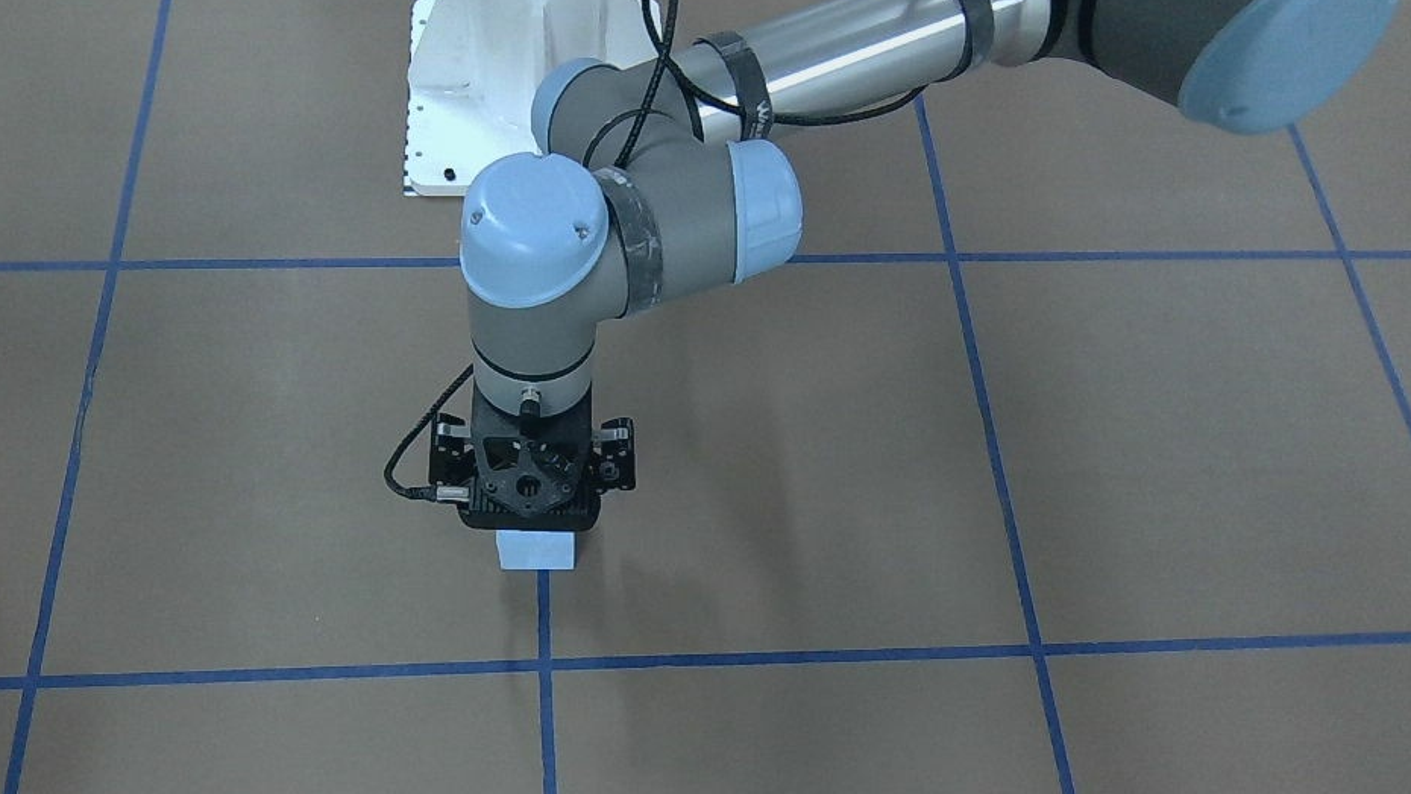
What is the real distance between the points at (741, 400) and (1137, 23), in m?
0.406
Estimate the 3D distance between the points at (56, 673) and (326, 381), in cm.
32.3
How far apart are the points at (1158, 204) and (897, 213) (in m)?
0.273
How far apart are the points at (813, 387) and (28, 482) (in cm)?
68.5
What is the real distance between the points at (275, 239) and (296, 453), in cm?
23.9
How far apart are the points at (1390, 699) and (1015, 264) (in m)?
0.495
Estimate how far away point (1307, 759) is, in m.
0.835
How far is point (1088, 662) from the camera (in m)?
0.854
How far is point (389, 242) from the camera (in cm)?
100.3
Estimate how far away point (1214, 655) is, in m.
0.865
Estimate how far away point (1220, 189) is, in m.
1.075
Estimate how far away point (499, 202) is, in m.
0.530
